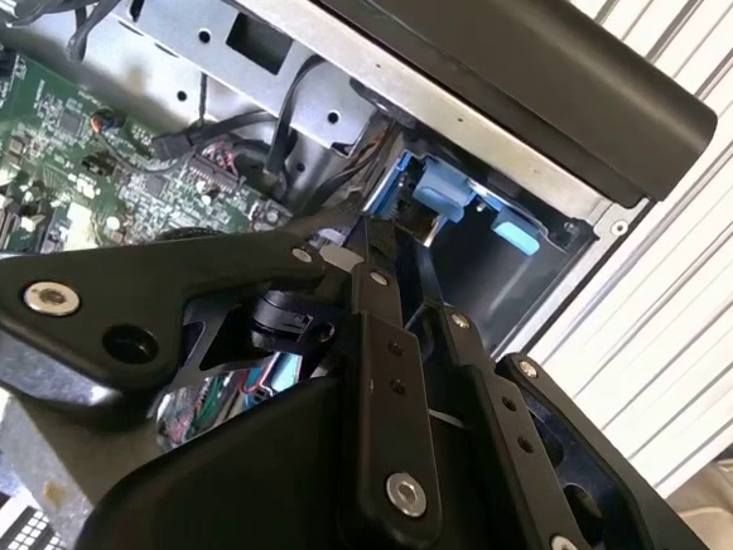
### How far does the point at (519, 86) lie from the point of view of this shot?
14.0 centimeters.

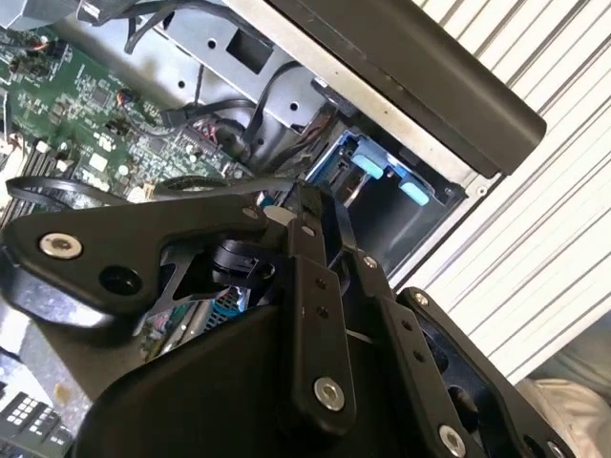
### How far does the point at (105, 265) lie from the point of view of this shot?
6.8 centimeters.

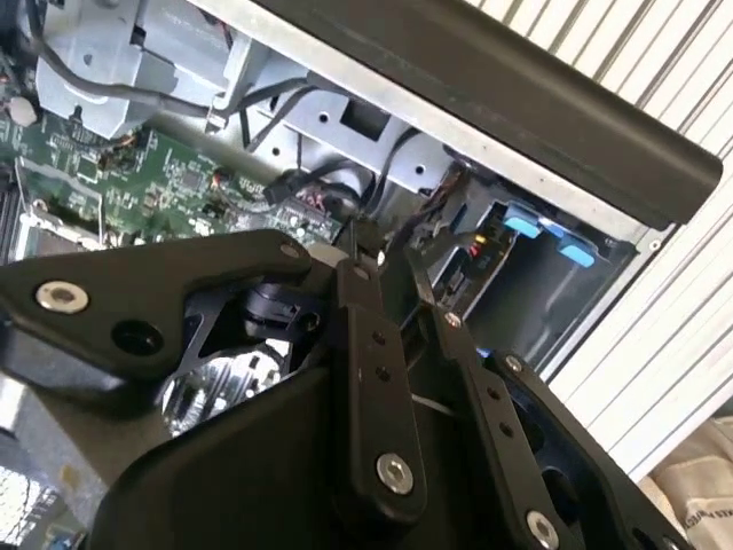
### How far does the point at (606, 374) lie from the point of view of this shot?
42.6 centimeters.

